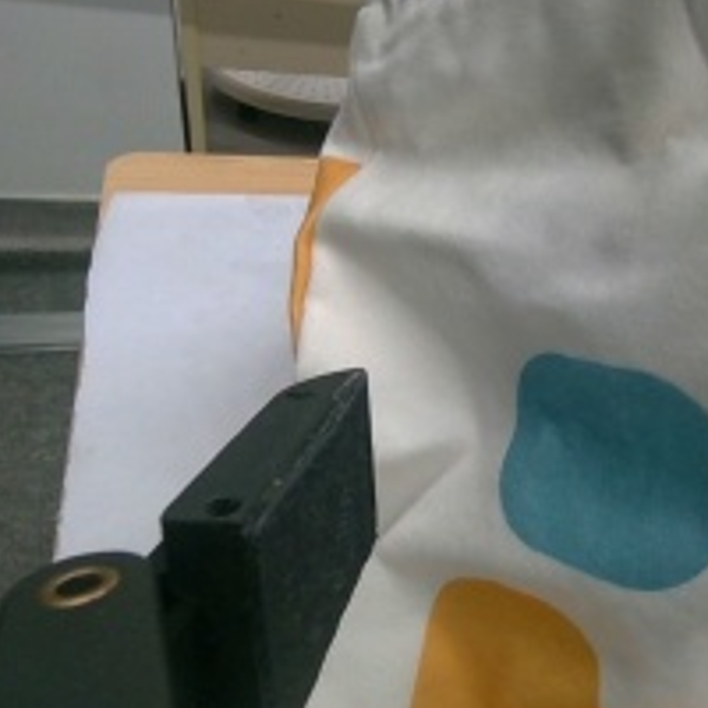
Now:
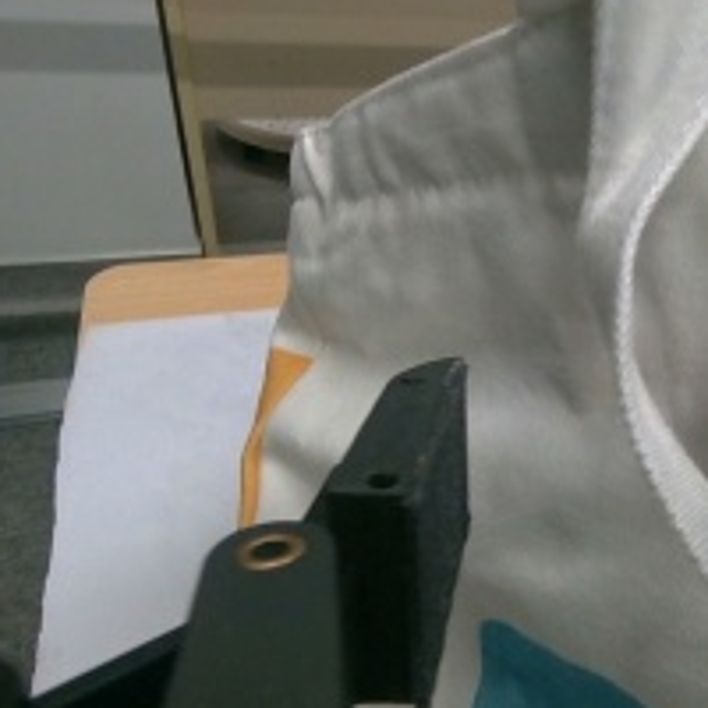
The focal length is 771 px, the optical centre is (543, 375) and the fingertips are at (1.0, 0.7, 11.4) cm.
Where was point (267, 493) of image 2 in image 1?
[317, 274]
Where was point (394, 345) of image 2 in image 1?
[448, 135]
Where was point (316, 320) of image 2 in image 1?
[370, 123]
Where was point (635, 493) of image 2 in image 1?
[683, 210]
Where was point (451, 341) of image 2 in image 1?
[509, 118]
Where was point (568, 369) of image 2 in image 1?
[622, 122]
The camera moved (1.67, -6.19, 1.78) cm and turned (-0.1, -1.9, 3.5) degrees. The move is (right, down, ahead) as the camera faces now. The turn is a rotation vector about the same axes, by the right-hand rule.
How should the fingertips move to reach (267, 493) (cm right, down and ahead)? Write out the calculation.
Match in image 1: (317, 274)
Lens distortion: small
With the camera's turn undone = (317, 274) rotated by (0.1, 1.9, -3.5) degrees = (339, 287)
Shift in y = 287 − 493 = -206 px
Pixels from centre = 287 − 375 = -88 px
Depth = (focal length × move down − pixels from centre × move ahead) / shift = (771 × (-6.19) − (-88) × 1.78) / (-206) = (-4772.49 − (-156.64)) / (-206) = -4615.85 / (-206) = 22.4 cm
Right of the camera = (x − centre x) × depth / focal length = (267 − 543) × 22.4 / 771 = -8.0 cm
Down from the camera = (y − centre y) × depth / focal length = (493 − 375) × 22.4 / 771 = 3.4 cm
Offset = (right, down, depth) − fingertips = (-8.0, 3.4, 22.4) − (1.0, 0.7, 11.4) = (-9.0, 2.7, 11.0) cm
Is that point where the fingertips would close? no
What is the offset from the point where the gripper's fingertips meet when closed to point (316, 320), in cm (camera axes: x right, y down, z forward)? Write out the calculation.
Match in image 1: (370, 123)
Lens distortion: small
With the camera's turn undone = (370, 123) rotated by (0.1, 1.9, -3.5) degrees = (382, 134)
Shift in y = 134 − 320 = -186 px
Pixels from centre = 134 − 375 = -241 px
Depth = (focal length × move down − pixels from centre × move ahead) / shift = (771 × (-6.19) − (-241) × 1.78) / (-186) = (-4772.49 − (-428.98)) / (-186) = -4343.51 / (-186) = 23.4 cm
Right of the camera = (x − centre x) × depth / focal length = (316 − 543) × 23.4 / 771 = -6.9 cm
Down from the camera = (y − centre y) × depth / focal length = (320 − 375) × 23.4 / 771 = -1.7 cm
Offset = (right, down, depth) − fingertips = (-6.9, -1.7, 23.4) − (1.0, 0.7, 11.4) = (-7.9, -2.4, 12.0) cm
Is that point where the fingertips would close? no
